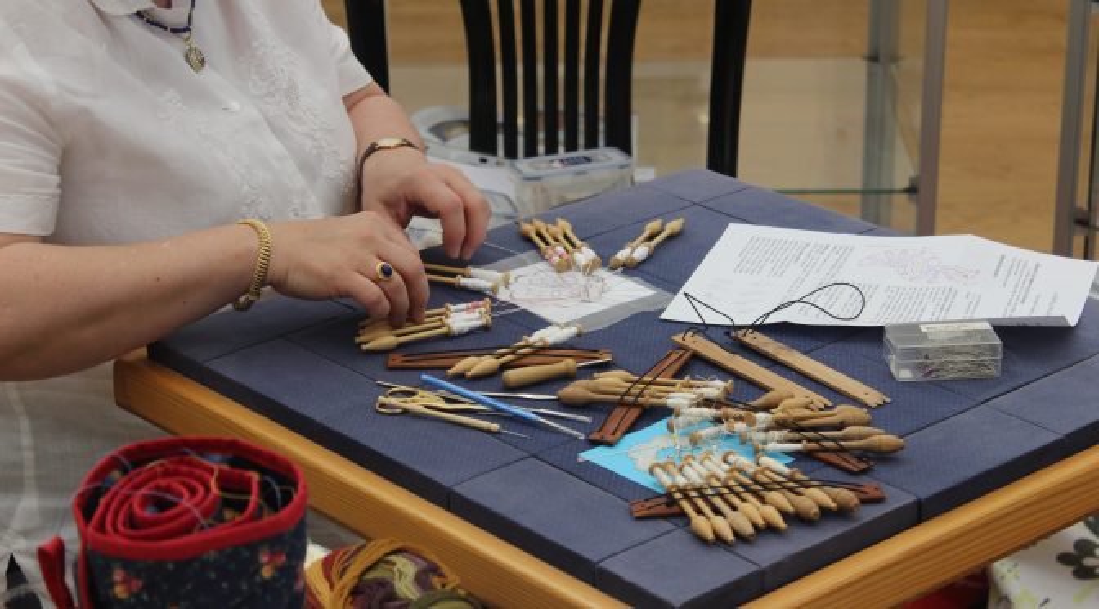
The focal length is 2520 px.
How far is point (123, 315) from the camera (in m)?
1.809
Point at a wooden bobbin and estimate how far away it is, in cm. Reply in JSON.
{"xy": [744, 496], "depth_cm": 161.9}
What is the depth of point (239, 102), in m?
2.039
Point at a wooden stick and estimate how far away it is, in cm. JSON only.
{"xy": [743, 367], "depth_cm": 179.2}
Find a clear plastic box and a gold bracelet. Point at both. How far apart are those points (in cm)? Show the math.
Clear plastic box: pixel (942, 351), depth: about 177.1 cm
Gold bracelet: pixel (259, 266), depth: about 183.9 cm
Difference in the image plane: about 49.2 cm
Depth difference = 183.9 - 177.1 = 6.8 cm
Total distance = sqrt(difference in the image plane^2 + depth difference^2) = sqrt(49.2^2 + 6.8^2) = 49.7 cm
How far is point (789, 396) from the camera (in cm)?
173.3
